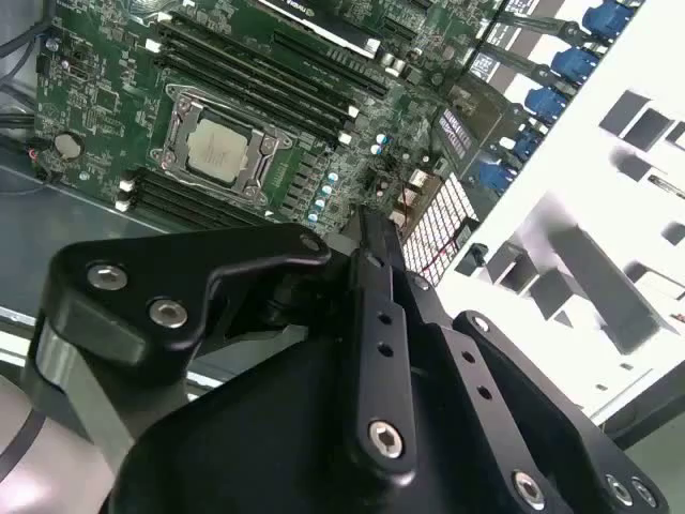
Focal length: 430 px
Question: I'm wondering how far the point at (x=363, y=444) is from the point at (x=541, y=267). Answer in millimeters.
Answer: 394 millimeters.

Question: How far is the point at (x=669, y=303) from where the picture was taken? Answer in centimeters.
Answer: 42.1 centimeters.

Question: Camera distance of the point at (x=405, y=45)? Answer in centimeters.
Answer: 29.7 centimeters.

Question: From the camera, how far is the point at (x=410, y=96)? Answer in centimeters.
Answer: 31.7 centimeters.

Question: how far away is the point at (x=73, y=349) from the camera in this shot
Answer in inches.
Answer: 2.8 inches.

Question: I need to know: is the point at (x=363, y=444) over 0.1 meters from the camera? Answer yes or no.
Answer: No.

